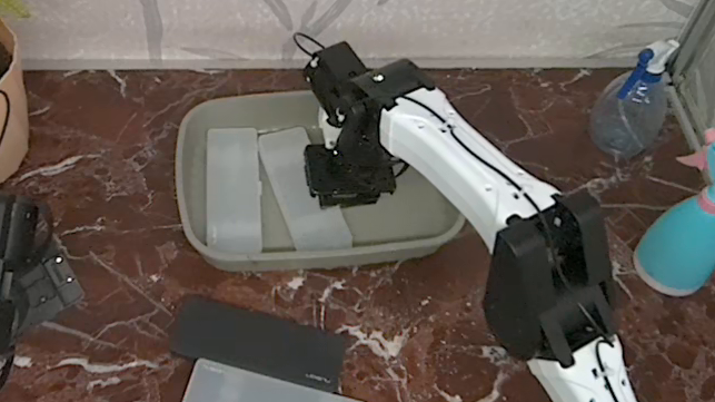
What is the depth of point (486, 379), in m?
0.927
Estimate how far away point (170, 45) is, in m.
1.257
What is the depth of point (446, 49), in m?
1.262
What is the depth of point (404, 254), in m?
1.014
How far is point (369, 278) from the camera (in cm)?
101.0
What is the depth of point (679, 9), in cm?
120.3
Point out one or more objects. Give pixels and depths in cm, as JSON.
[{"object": "translucent white pencil case", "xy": [231, 188], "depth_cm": 106.6}, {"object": "clear blue spray bottle", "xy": [629, 104], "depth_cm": 106.4}]
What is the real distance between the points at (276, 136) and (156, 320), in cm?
30.2
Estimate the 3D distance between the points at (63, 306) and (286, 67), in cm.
61.2
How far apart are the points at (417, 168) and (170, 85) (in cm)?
53.6
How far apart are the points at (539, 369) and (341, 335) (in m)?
0.306
